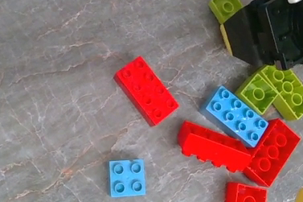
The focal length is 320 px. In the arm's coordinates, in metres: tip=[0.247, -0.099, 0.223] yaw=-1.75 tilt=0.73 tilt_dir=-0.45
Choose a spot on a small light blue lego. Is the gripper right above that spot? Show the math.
Small light blue lego: at (128, 176)
Spot straight below the gripper: (84, 176)
Gap right in the image: about 0.038 m
Gap up in the image: about 0.000 m
Image right, in the arm's axes = (cos(yaw), sin(yaw)) = (cos(-1.75), sin(-1.75)) = (-0.178, -0.984)
Image up, in the arm's axes = (-sin(yaw), cos(yaw)) = (0.984, -0.178)
Move = gap right * image right + gap up * image up = 0.038 * (-0.178, -0.984) + 0.000 * (0.984, -0.178) = (-0.007, -0.037) m
Target = tip + move = (0.247, -0.099) + (-0.007, -0.037) = (0.240, -0.136) m
Distance to move = sqrt((-0.007)^2 + (-0.037)^2) = 0.038 m
Lined up (within 0.02 m)? 0.038 >= 0.02, so no
